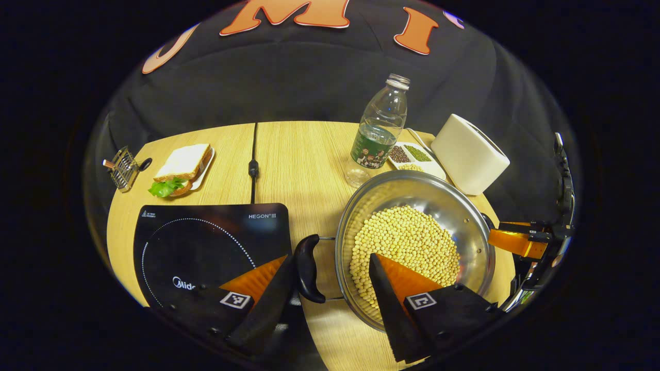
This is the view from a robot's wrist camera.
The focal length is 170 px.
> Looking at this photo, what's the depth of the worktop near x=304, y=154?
The camera is 36 cm from the worktop near x=304, y=154.
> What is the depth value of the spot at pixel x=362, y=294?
Maybe 16 cm.
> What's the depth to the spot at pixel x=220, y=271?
13 cm.
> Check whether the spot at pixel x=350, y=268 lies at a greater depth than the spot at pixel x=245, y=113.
No.
